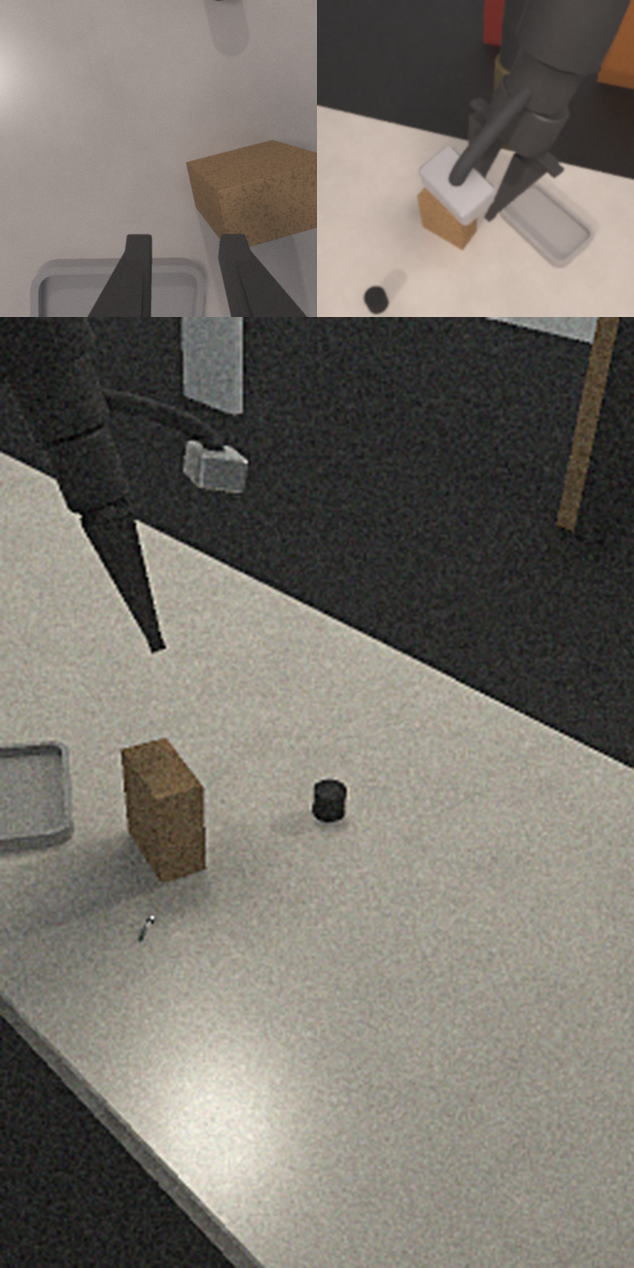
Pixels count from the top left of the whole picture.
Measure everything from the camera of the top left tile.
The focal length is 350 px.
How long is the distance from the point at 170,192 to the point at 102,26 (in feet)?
0.437

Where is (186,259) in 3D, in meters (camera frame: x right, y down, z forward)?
(0.023, 0.083, 0.287)

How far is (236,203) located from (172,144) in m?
0.089

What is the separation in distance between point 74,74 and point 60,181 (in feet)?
0.259

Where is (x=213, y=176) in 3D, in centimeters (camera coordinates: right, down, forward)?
(3.5, 1.1, 21.9)

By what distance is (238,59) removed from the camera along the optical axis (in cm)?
26.5

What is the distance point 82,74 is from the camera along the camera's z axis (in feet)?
0.825

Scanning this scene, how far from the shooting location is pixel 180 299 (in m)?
0.292

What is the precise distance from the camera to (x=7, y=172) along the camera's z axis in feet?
0.843

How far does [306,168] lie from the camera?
197mm

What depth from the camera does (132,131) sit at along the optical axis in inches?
10.39

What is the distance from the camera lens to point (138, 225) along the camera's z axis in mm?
278

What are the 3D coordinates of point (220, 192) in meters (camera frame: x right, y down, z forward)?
(0.034, 0.019, 0.192)

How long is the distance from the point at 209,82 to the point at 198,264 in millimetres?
148

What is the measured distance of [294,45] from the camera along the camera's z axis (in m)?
0.269

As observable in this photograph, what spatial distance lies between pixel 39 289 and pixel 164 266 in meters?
0.096

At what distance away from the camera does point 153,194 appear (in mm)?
275
